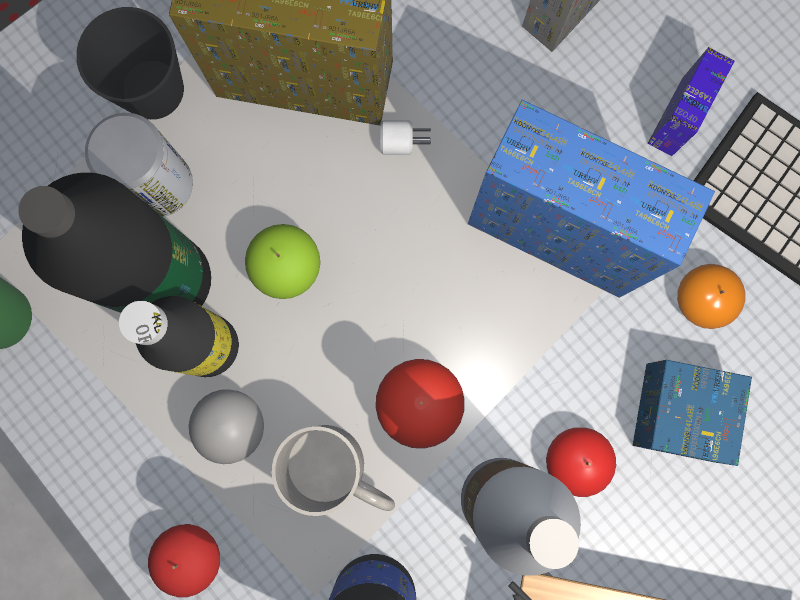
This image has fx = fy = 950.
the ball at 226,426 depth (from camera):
0.82 meters
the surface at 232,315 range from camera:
0.90 meters
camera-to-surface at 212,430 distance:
0.82 meters
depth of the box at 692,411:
0.82 meters
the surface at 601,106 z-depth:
0.92 meters
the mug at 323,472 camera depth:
0.87 meters
